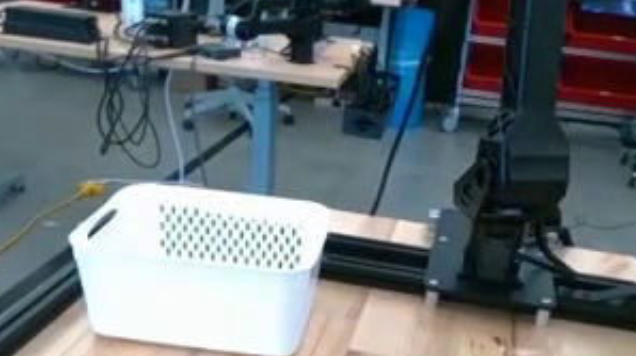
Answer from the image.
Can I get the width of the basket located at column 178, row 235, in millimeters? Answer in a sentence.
Side to side, the width of the basket located at column 178, row 235 is about 186 mm.
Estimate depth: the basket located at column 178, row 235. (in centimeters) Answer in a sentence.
From the lens, the basket located at column 178, row 235 is about 67 cm away.
